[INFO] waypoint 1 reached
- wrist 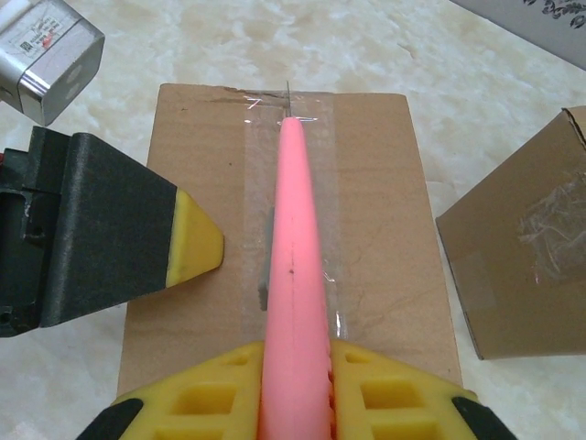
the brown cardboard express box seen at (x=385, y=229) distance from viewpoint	165 mm.
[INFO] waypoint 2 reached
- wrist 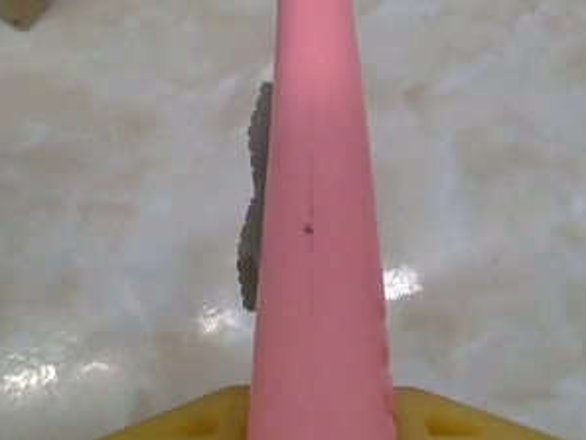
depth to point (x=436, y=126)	294 mm.
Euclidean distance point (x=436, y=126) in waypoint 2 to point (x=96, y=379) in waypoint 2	151 mm.
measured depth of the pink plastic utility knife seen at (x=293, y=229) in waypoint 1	94 mm.
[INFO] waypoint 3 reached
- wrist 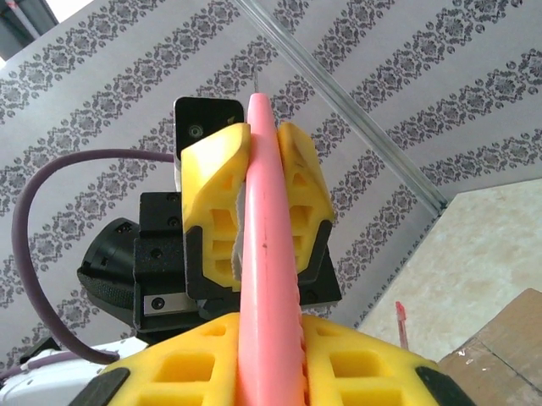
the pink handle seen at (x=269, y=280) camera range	76 mm.
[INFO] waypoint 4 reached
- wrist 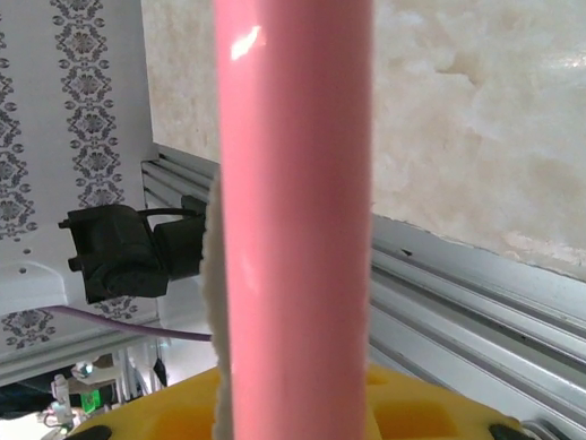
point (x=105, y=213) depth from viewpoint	418 mm.
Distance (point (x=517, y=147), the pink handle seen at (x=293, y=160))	179 mm.
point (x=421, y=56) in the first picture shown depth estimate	429 mm.
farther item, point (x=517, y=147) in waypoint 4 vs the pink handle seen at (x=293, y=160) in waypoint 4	Point (x=517, y=147) in waypoint 4.
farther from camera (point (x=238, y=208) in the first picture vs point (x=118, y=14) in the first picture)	Point (x=118, y=14) in the first picture.
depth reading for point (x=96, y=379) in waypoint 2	261 mm.
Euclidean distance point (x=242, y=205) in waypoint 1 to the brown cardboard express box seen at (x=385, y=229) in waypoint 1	66 mm.
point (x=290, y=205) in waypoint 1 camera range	102 mm.
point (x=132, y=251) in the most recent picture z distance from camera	398 mm.
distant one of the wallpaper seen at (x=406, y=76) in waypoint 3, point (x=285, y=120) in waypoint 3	Point (x=285, y=120) in waypoint 3.
